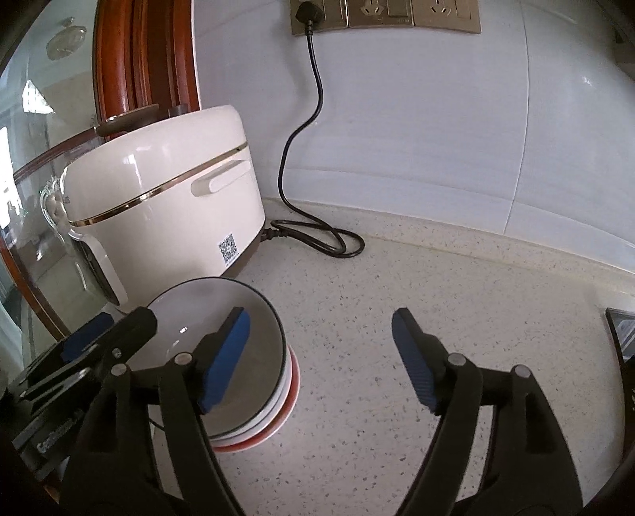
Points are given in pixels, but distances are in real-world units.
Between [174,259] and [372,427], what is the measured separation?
0.731ft

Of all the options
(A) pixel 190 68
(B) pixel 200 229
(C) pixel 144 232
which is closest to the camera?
(C) pixel 144 232

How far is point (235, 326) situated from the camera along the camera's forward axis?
0.10 m

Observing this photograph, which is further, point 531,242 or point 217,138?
point 531,242

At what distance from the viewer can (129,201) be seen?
0.513 feet

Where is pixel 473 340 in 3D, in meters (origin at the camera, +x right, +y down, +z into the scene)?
(0.151, 0.086, 0.199)

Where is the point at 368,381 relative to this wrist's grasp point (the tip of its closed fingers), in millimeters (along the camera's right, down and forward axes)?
(38, 70, 54)

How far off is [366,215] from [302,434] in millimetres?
287

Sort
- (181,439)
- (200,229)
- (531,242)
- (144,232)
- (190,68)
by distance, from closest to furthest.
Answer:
1. (181,439)
2. (144,232)
3. (200,229)
4. (531,242)
5. (190,68)

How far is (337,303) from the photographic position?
0.854 feet

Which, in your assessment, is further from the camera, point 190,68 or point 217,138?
point 190,68

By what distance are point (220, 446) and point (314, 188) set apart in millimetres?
341

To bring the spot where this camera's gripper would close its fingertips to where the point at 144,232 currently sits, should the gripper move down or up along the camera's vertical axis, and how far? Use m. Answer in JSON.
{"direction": "up", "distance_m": 0.055}

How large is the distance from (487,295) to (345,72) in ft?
1.06

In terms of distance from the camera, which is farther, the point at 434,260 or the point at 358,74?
the point at 434,260

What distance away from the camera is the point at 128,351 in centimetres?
8.3

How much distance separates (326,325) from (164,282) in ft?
0.54

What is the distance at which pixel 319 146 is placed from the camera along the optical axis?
0.32 m

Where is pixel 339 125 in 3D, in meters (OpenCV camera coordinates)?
(0.024, -0.170, 0.294)

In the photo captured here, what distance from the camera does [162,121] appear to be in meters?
0.16

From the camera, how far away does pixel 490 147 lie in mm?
221

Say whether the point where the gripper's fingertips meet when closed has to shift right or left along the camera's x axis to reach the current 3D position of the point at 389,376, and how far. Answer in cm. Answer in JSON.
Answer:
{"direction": "right", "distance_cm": 5.7}

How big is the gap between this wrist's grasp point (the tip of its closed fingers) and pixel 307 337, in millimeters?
108

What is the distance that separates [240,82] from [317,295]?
1.139 ft

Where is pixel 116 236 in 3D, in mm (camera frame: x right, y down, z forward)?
(-179, -15, 159)

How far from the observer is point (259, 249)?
13.99 inches

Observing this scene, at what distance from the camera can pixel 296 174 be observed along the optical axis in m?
0.36
